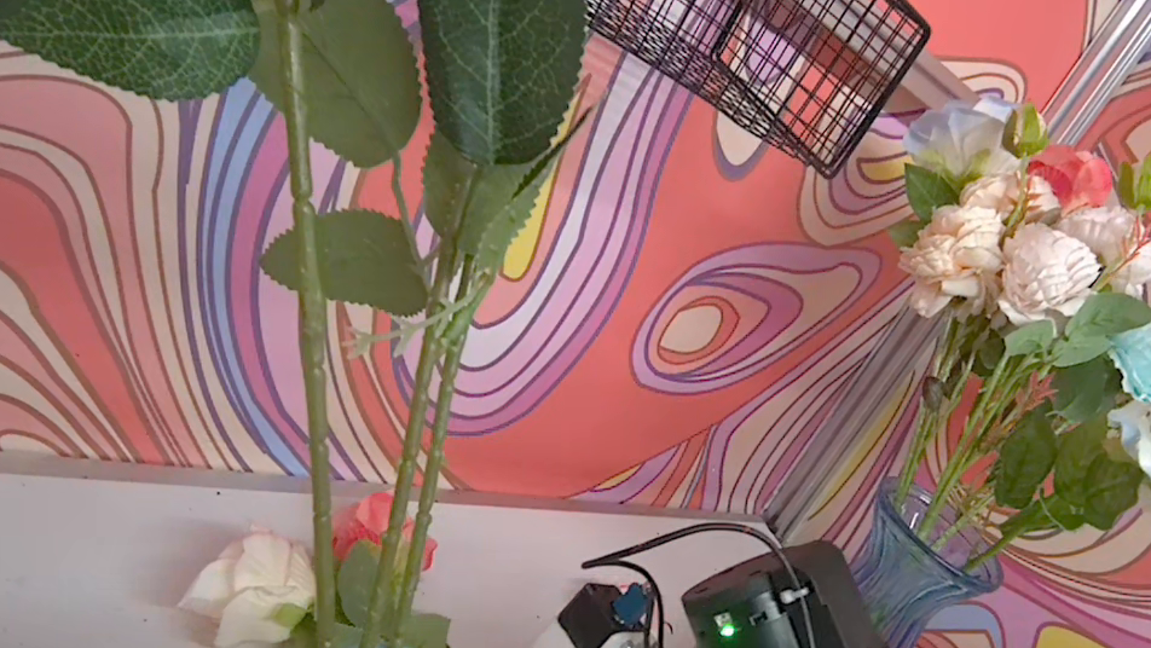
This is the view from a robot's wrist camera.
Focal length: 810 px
Query: Would the white rose at column 1052, row 271 make it through a 0.95 in-wide passage? (yes/no)
Result: no
Query: What distance separates the vase at column 914, row 578 from the white rose at column 1052, row 271 (inches)?
Result: 7.9
Query: Camera-to-white rose at column 1052, row 271 range (inches)?
Result: 19.6
